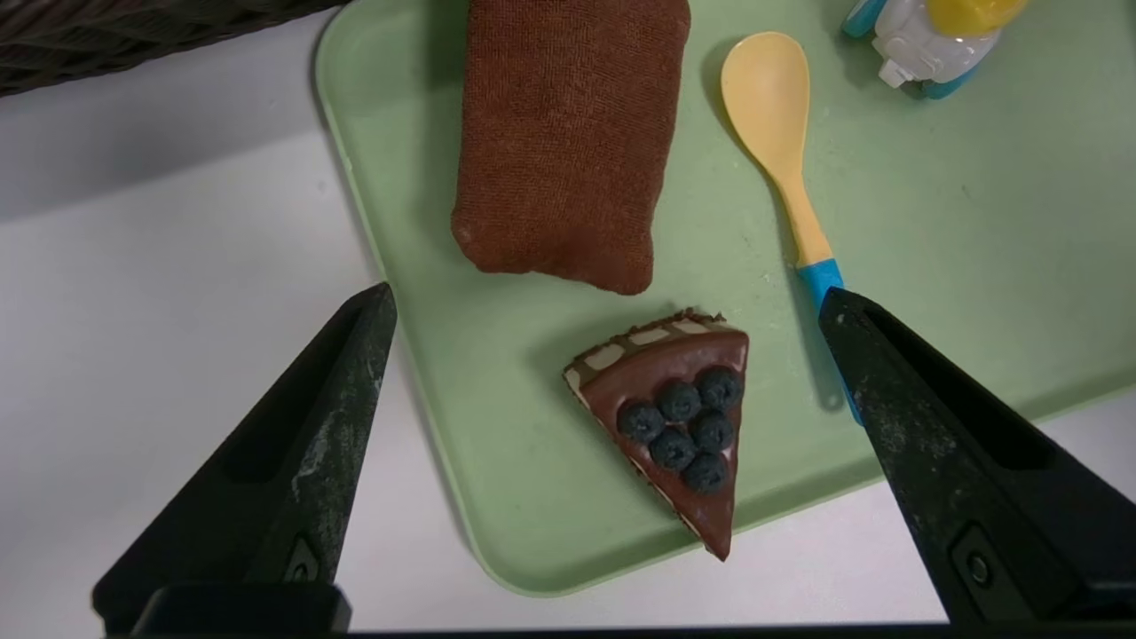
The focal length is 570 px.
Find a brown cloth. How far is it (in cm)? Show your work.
Position in the image: (573, 60)
Opposite edges: (462, 131), (668, 148)
Apparent size = sqrt((668 - 462)^2 + (148 - 131)^2) = 207 px
True size: about 7.9 cm
Depth = focal length * true size / apparent size = 570 * 7.9 / 207 = 21.8 cm
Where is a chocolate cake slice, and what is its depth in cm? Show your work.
Position in the image: (657, 382)
Opposite edges: (637, 469), (744, 380)
Apparent size = sqrt((744 - 637)^2 + (469 - 380)^2) = 139 px
True size: about 5.2 cm
Depth = focal length * true size / apparent size = 570 * 5.2 / 139 = 21.3 cm
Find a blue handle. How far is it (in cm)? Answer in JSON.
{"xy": [814, 278], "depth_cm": 25.4}
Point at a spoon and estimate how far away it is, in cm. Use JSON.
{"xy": [767, 65], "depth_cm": 25.3}
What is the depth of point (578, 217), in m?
0.207
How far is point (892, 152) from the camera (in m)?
0.269
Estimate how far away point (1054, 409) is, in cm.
27.8
